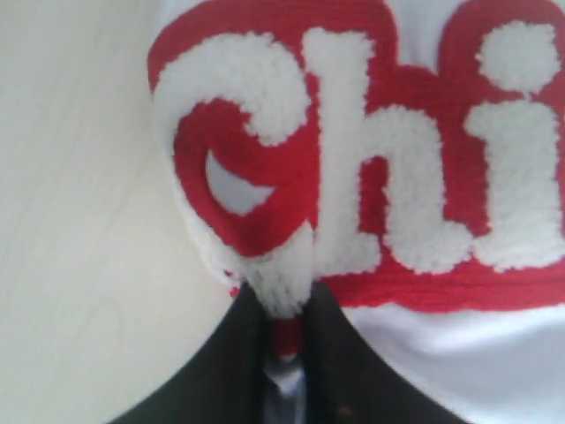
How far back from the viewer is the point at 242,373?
7.5cm

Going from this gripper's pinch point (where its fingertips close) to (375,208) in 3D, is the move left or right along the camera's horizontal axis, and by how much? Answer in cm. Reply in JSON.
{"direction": "right", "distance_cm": 2.6}

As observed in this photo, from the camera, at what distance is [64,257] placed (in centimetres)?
14.1

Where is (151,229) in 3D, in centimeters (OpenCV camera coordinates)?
(-4.3, 1.1, 14.3)

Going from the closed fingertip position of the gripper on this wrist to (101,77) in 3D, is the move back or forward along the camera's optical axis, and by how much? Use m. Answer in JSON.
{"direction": "forward", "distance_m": 0.028}

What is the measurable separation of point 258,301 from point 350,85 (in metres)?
0.067

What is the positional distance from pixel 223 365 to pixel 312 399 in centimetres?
2.8

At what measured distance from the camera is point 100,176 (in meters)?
0.145

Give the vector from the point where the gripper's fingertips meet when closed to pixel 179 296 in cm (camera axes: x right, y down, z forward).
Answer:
(-3.4, -0.1, 2.0)

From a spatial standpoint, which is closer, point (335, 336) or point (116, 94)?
point (335, 336)

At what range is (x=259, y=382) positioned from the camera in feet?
0.315

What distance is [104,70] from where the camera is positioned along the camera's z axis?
0.488 ft

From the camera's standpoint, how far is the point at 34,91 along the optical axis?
0.147 m

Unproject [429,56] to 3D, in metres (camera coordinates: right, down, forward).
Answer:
(0.044, -0.041, 0.129)

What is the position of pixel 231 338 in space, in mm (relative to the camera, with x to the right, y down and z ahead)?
(-10, 29, 87)

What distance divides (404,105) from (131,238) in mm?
95

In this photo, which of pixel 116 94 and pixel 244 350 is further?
pixel 116 94

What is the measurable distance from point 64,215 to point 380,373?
11.3 centimetres

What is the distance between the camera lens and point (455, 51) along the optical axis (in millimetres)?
128

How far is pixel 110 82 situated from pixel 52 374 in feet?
0.313

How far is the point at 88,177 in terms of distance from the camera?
14.5cm

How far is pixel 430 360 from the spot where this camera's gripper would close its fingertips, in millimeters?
44

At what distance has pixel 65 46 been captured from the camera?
0.149m

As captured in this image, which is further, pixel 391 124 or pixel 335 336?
pixel 391 124
